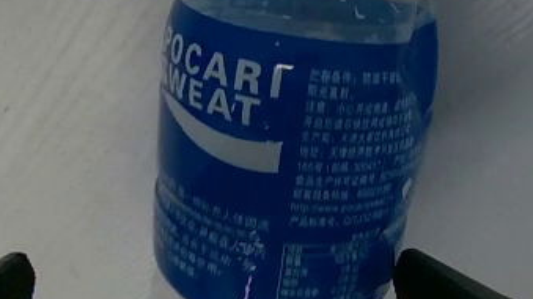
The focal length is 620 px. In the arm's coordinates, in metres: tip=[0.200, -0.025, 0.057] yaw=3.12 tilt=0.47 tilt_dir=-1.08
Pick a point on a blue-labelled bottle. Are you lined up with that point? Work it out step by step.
Blue-labelled bottle: pixel (286, 213)
Going straight down, the gripper lands at: (214, 249)
Error right in the picture ≈ 0.018 m
Error up in the picture ≈ 0.020 m
Picture right, in the arm's axes = (cos(yaw), sin(yaw)) = (cos(3.12), sin(3.12)) = (-1.000, 0.022)
Picture up, in the arm's axes = (-sin(yaw), cos(yaw)) = (-0.022, -1.000)
Move = error right × picture right + error up × picture up = 0.018 × (-1.000, 0.022) + 0.020 × (-0.022, -1.000) = (-0.018, -0.020) m
New position = tip + move = (0.200, -0.025) + (-0.018, -0.020) = (0.182, -0.045) m
Distance to move = √((-0.018)² + (-0.020)²) = 0.027 m
Lined up (within 0.02 m)? 0.027 ≥ 0.02, so no
